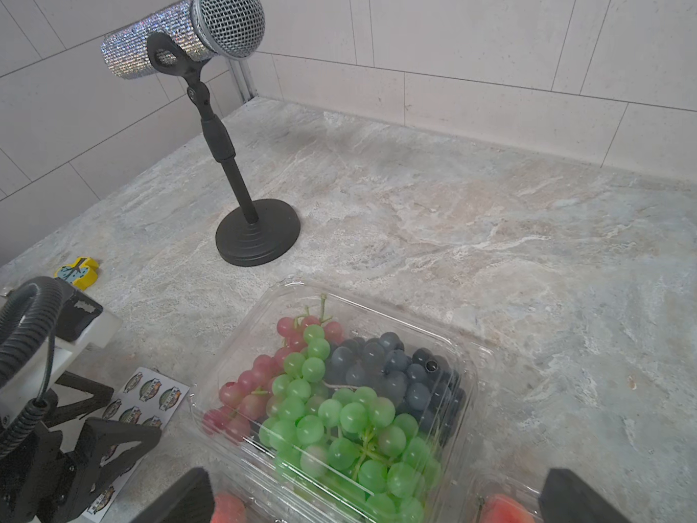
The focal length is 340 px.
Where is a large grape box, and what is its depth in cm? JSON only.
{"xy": [334, 400], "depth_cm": 24.5}
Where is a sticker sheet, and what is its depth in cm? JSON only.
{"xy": [146, 402], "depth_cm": 34.7}
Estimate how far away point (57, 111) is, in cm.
54.7
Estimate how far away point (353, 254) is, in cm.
44.1
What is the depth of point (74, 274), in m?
0.46
